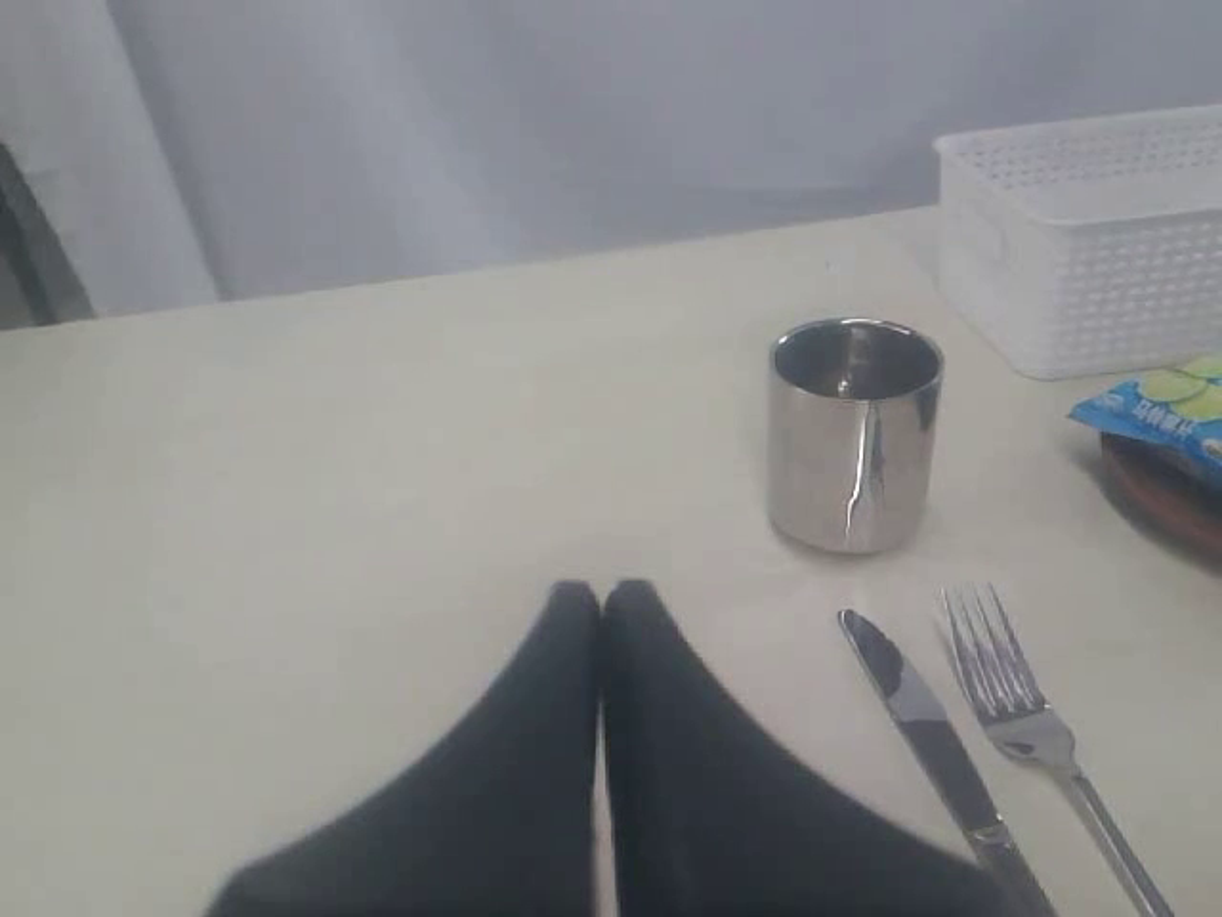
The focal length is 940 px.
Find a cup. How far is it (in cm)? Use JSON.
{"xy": [858, 432], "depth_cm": 34.2}
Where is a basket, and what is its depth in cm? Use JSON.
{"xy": [1089, 234], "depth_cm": 42.5}
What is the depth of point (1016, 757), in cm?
29.6
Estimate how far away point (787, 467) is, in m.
0.37
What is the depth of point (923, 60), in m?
0.95
